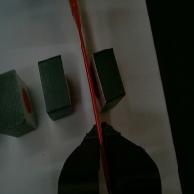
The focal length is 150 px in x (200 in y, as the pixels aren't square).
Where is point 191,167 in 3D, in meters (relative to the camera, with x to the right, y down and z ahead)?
(0.099, 0.055, 0.152)

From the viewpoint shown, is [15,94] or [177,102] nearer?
[15,94]

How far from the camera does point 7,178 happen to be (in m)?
0.138

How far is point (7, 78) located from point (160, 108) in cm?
14.8

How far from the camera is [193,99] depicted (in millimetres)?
168

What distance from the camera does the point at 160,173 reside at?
0.149 metres

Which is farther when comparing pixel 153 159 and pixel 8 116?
pixel 153 159

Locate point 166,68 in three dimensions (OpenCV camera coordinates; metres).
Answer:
(0.080, -0.025, 0.173)

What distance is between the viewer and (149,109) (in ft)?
0.531

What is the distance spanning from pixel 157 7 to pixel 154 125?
0.370 ft

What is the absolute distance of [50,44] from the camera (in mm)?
169

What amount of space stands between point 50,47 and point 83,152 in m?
0.111

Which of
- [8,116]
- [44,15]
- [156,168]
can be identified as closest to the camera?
[156,168]

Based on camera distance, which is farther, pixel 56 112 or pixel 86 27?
pixel 86 27

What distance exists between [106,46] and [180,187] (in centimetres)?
13.8

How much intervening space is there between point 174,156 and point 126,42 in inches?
4.26

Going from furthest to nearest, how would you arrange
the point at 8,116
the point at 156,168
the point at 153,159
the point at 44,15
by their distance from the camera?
the point at 44,15 > the point at 153,159 > the point at 8,116 > the point at 156,168

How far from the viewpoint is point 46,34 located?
171mm

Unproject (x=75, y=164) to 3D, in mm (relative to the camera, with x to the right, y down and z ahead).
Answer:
(-12, 28, 80)

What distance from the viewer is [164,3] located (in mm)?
192

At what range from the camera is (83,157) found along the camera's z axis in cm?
8.6

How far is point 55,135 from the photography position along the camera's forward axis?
0.490 ft

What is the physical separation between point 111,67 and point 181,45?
0.368 ft
